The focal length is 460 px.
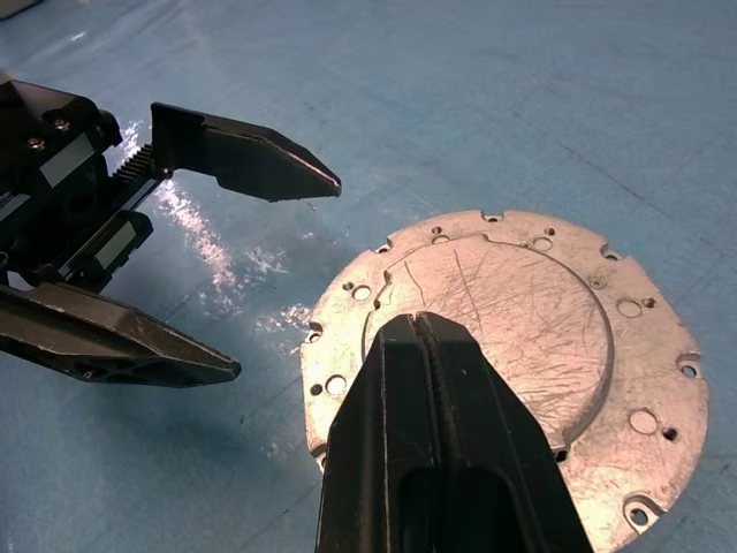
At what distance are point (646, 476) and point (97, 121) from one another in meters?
0.175

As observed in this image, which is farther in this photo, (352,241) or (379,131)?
(379,131)

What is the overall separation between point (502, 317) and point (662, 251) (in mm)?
107

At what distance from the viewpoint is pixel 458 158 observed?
23.0 centimetres

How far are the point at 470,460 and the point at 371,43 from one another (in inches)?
12.90

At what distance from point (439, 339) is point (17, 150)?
0.428 feet

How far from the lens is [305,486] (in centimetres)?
14.7

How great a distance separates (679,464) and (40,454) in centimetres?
21.7

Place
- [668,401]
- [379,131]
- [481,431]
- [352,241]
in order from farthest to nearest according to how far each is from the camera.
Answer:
1. [379,131]
2. [352,241]
3. [668,401]
4. [481,431]

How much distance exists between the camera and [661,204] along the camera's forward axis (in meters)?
0.189

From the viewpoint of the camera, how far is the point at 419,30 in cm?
32.0

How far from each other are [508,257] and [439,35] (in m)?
0.251

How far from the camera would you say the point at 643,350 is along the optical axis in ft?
0.327

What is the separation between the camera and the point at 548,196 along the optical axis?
0.204 metres

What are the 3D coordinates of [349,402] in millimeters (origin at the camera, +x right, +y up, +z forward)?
(-2, -20, 71)

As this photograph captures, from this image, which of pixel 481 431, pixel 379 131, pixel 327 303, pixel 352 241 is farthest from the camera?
pixel 379 131

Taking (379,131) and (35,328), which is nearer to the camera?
(35,328)

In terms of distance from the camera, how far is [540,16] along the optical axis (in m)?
0.298

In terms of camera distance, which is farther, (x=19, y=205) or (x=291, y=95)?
(x=291, y=95)

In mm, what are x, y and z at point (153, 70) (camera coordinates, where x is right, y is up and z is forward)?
(-182, 180, 393)

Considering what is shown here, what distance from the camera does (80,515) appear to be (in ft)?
0.531

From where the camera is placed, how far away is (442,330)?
8.9 centimetres

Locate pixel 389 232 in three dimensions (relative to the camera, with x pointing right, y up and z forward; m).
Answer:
(0.013, 0.020, 0.208)
